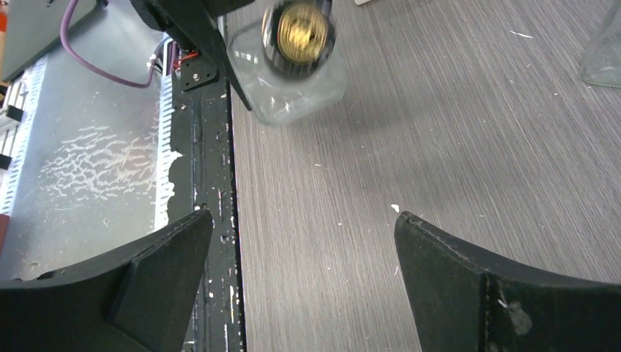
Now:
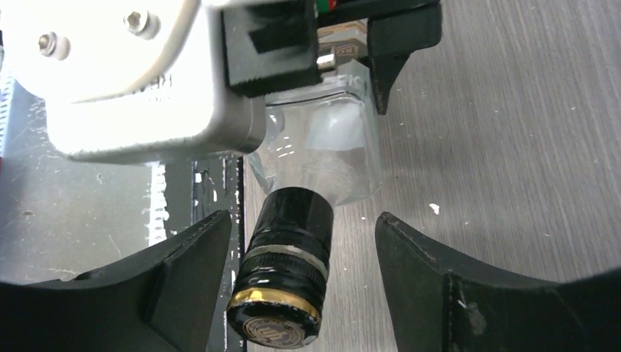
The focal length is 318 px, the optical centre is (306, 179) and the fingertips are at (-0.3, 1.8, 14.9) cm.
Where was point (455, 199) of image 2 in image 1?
[410, 198]
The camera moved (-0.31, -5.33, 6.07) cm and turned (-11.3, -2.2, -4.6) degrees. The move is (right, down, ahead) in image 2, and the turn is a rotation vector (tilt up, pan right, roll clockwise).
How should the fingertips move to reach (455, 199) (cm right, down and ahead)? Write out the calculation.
In image 1: (410, 198)
Lens distortion: small
Corrected for the turn = (410, 198) rotated by (11.3, 2.2, 4.6) degrees = (425, 144)
Disparity in y = 144 − 199 = -55 px
Pixels from centre = 144 − 179 = -35 px
Depth = (focal length × move down − pixels from centre × move ahead) ÷ disparity = (318 × (-5.33) − (-35) × 6.07) ÷ (-55) = (-1694.94 − (-212.45)) ÷ (-55) = -1482.49 ÷ (-55) = 27.0 cm
Right of the camera = (x − centre x) × depth ÷ focal length = (455 − 306) × 27.0 ÷ 318 = 12.7 cm
Down from the camera = (y − centre y) × depth ÷ focal length = (199 − 179) × 27.0 ÷ 318 = 1.7 cm
Offset = (right, down, depth) − fingertips = (12.7, 1.7, 27.0) − (-0.3, 1.8, 14.9) = (13.0, -0.1, 12.1) cm
If I closed now, would that point be between the fingertips? no
